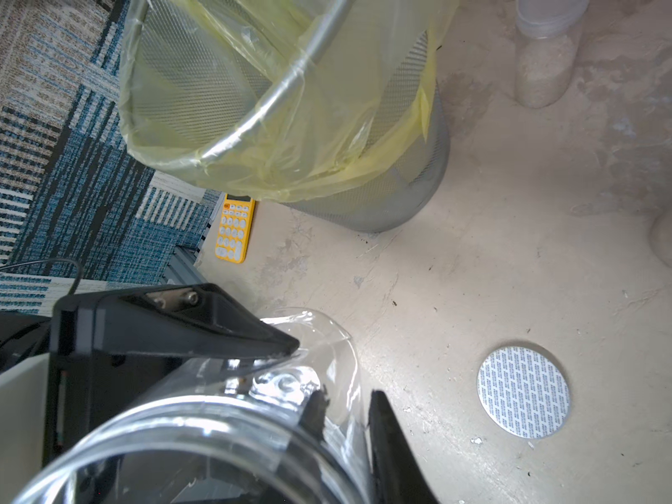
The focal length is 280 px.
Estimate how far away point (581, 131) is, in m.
0.315
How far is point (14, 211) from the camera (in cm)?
45.1
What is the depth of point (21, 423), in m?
0.110
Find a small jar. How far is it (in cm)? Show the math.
Position in the image: (544, 69)
Opposite edges: (515, 53), (576, 54)
Apparent span = sqrt((576 - 515)^2 + (54 - 53)^2) = 61 px
True span: about 5.8 cm
Distance = focal length * true span / apparent span = 280 * 5.8 / 61 = 26.6 cm
